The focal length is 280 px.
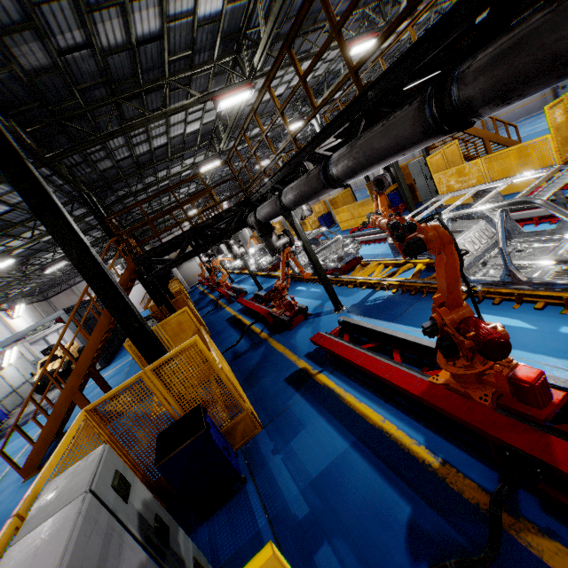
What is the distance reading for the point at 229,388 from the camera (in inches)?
203

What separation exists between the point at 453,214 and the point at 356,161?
8.31ft

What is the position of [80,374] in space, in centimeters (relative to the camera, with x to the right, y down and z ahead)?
(-662, 296, 923)

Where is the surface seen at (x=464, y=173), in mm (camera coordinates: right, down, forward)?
(6861, -4198, 10789)

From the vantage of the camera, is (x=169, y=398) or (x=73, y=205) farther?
(x=73, y=205)

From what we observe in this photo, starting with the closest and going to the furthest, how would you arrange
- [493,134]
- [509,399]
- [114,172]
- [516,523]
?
[516,523], [509,399], [493,134], [114,172]

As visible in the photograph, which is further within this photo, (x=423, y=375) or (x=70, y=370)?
(x=70, y=370)

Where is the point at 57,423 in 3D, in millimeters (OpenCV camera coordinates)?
(-7242, 4464, 9070)

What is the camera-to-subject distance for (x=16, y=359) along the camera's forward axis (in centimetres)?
2358

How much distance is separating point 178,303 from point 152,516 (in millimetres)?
9977

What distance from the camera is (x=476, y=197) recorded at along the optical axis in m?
6.11

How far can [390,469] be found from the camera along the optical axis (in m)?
3.55

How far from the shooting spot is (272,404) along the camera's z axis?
596 centimetres

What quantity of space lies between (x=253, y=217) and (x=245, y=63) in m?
6.58

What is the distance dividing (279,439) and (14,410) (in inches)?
996

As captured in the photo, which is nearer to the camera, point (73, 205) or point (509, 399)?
point (509, 399)

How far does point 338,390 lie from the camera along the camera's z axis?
5305 millimetres

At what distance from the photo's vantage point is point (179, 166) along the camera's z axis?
782 inches

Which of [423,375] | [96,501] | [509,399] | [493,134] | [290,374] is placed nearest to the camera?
[96,501]

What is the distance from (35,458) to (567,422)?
12.9 meters

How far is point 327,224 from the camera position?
74.8ft

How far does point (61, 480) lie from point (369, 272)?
8803mm

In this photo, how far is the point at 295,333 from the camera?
8.54 metres
